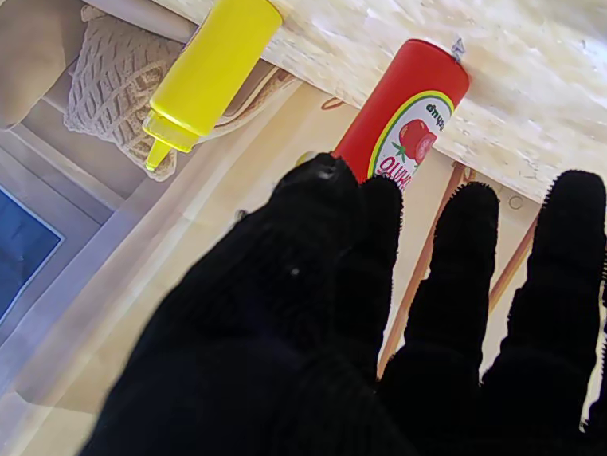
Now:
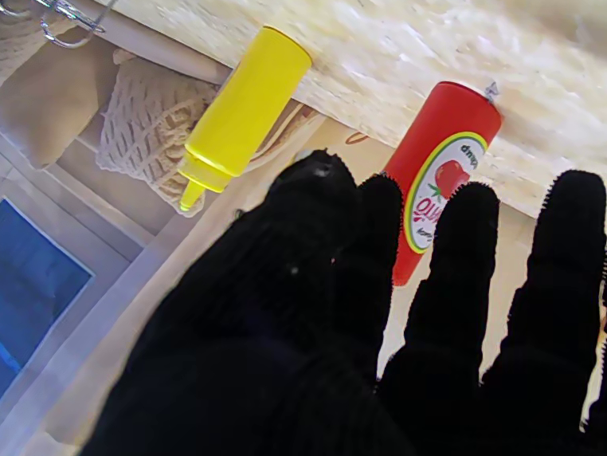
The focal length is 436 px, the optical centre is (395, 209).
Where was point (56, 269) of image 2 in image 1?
[24, 231]
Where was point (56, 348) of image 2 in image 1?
[26, 311]
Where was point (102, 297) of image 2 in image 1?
[72, 261]
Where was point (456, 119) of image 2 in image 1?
[422, 77]
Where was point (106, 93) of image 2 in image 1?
[73, 51]
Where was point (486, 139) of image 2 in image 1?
[452, 100]
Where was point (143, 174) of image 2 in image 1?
[113, 136]
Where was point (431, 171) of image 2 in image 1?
[395, 130]
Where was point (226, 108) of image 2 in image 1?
[192, 65]
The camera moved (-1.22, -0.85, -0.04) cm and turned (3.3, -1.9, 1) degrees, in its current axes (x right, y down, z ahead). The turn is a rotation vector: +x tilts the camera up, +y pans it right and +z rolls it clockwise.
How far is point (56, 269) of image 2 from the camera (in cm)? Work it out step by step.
Match in image 1: (24, 231)
Lens distortion: small
Corrected for the turn = (24, 231) rotated by (-3.3, 1.9, -1) degrees = (47, 262)
Disparity in x = 47 - 56 = -9 px, too small to triangulate
Depth ≈ 54.4 cm
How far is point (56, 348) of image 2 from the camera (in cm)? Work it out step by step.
Match in image 1: (26, 311)
Lens distortion: small
Corrected for the turn = (26, 311) rotated by (-3.3, 1.9, -1) degrees = (47, 341)
Disparity in x = 47 - 56 = -9 px, too small to triangulate
Depth ≈ 50.6 cm
